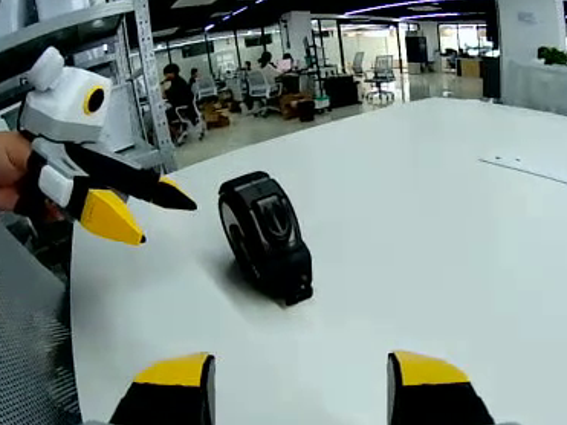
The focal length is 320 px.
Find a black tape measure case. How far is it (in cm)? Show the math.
Position in the image: (259, 219)
Opposite edges: (242, 175), (289, 303)
Size in pixels = sqrt((289 - 242)^2 + (303 - 175)^2) = 136 px
Actual size ≈ 10.6 cm
Depth = focal length * actual size / size in pixels = 320 * 10.6 / 136 = 24.9 cm
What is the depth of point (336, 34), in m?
5.146
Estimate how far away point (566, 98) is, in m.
0.740
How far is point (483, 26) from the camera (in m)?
4.452
